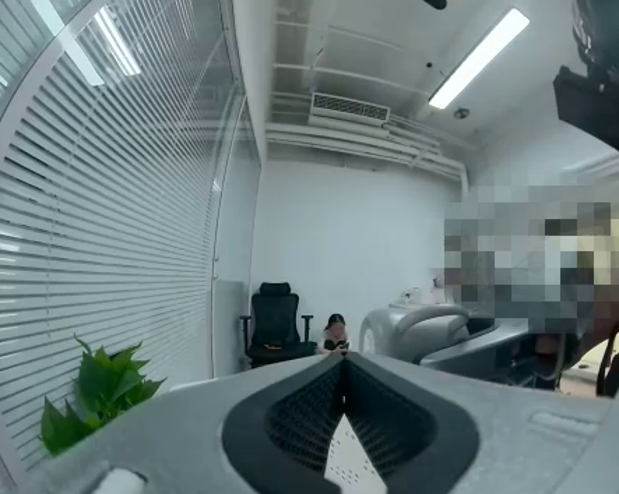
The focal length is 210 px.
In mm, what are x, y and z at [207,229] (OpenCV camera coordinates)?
(-554, -94, 1122)

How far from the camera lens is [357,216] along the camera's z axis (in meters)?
2.653

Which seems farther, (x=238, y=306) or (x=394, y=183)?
(x=394, y=183)

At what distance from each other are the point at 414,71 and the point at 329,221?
2.054 meters

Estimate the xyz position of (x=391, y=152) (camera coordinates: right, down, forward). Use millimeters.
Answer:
(1028, -1233, 2451)

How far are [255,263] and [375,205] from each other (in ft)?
5.543

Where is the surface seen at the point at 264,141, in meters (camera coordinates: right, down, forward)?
(-0.542, -1.215, 2.331)

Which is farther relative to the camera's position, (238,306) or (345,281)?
(345,281)

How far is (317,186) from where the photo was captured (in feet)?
8.749

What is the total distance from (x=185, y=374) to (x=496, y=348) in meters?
1.093

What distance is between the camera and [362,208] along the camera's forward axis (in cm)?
268.2

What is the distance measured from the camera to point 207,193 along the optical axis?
3.553 feet

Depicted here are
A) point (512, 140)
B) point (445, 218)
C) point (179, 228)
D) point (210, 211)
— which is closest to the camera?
point (179, 228)

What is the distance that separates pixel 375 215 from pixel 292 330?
175.1cm

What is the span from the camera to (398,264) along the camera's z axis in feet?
8.571

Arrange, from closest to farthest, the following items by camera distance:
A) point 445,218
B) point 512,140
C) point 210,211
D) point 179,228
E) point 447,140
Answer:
point 179,228, point 210,211, point 512,140, point 447,140, point 445,218

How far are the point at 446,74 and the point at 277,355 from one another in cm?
332.3

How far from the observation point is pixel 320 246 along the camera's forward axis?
8.353ft

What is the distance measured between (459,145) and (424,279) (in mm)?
2188

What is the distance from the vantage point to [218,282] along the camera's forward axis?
1.297 meters

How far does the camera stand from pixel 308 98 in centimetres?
222.5

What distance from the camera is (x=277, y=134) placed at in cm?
229.6

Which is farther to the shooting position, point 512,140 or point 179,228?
point 512,140
